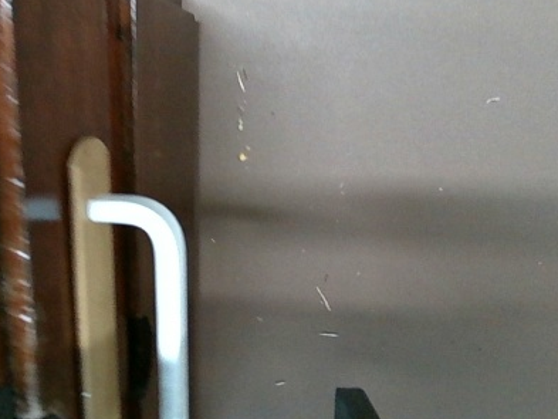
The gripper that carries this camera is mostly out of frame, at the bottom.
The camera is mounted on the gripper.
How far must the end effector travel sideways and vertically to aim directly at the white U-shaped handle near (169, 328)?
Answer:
0.1 in to the left; 0.5 in up.
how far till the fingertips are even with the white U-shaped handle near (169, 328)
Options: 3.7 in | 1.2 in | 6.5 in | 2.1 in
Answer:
1.2 in
